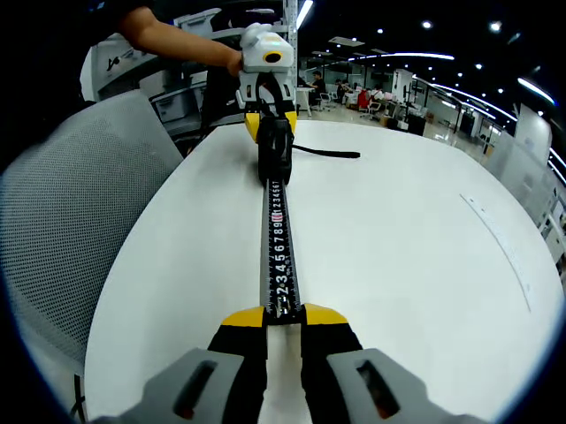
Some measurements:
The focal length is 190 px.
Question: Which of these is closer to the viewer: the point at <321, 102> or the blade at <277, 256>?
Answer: The blade at <277, 256>

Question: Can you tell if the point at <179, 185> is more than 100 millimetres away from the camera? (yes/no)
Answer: Yes

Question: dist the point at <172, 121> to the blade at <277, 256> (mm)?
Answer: 1575 millimetres

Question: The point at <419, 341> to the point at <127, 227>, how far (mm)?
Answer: 385 millimetres

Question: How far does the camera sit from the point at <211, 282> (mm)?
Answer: 145 millimetres

